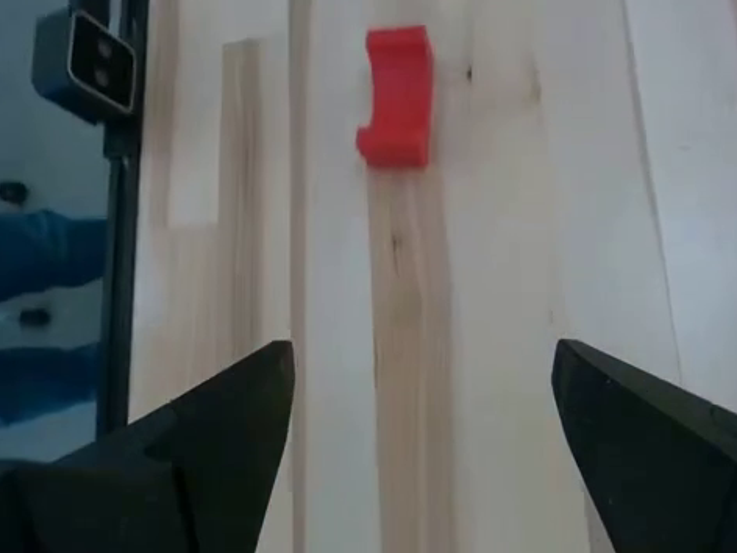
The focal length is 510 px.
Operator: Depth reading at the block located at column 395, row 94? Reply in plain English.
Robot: I'd estimate 0.251m.
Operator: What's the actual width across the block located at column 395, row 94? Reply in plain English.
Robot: Best guess: 0.030m.
